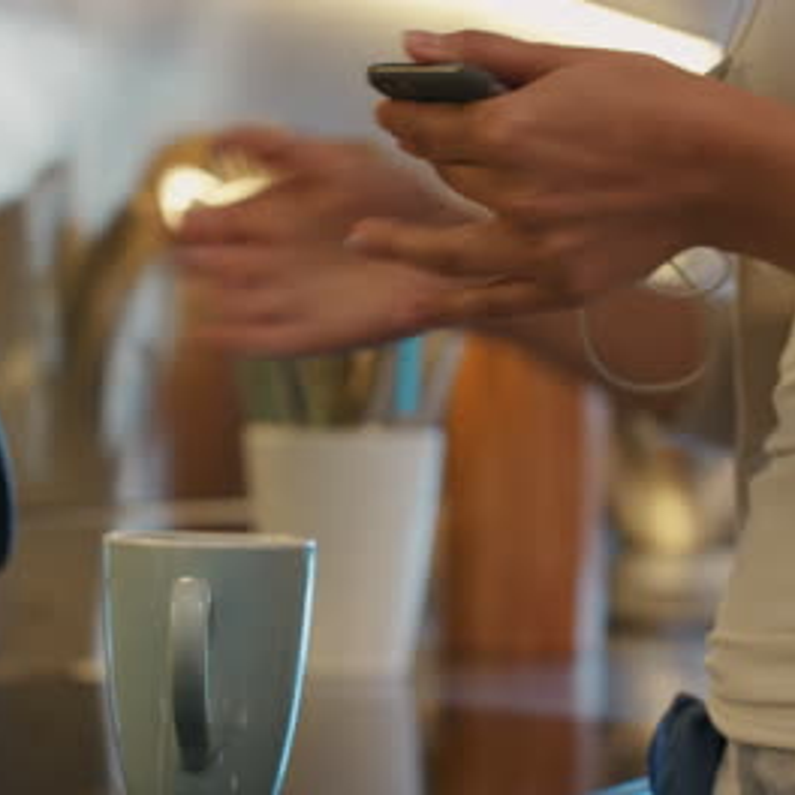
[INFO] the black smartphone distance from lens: 1.158 m
